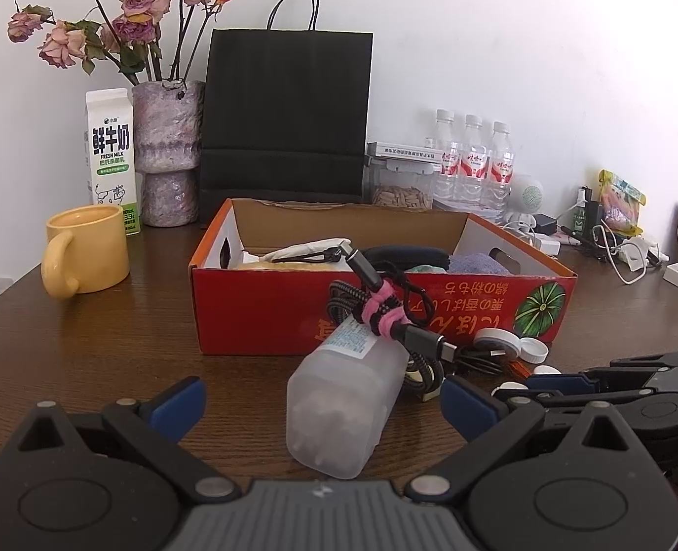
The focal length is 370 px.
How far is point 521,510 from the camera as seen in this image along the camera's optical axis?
0.05 meters

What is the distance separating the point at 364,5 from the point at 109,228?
58.4 cm

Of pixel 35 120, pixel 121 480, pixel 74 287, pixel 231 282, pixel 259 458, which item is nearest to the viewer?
pixel 121 480

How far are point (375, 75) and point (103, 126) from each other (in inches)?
18.64

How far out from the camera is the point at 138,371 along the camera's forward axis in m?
0.23

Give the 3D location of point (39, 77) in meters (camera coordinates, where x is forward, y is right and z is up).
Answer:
(0.494, -0.619, 0.427)

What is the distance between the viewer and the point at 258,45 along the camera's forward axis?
0.48 m

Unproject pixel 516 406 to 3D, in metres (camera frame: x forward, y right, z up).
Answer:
(0.093, 0.052, -0.037)

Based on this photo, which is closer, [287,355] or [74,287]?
[287,355]

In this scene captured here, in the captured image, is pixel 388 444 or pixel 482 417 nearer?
pixel 482 417

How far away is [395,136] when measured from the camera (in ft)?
2.17

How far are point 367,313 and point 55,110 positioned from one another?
0.78m

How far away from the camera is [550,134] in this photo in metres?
0.69

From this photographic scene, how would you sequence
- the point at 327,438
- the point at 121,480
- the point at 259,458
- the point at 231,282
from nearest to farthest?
the point at 121,480, the point at 327,438, the point at 259,458, the point at 231,282

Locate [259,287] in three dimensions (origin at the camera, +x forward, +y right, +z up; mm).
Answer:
(242, -53, -8)

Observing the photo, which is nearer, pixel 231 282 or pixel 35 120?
pixel 231 282

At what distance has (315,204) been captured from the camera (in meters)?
0.46

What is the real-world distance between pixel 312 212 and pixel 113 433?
40.6 centimetres

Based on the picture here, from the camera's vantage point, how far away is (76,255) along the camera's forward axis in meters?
0.31

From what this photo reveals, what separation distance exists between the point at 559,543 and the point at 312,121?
1.869 ft

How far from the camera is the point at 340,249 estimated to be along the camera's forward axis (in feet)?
1.13

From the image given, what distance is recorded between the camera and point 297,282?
0.24 m

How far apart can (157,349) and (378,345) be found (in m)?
0.18
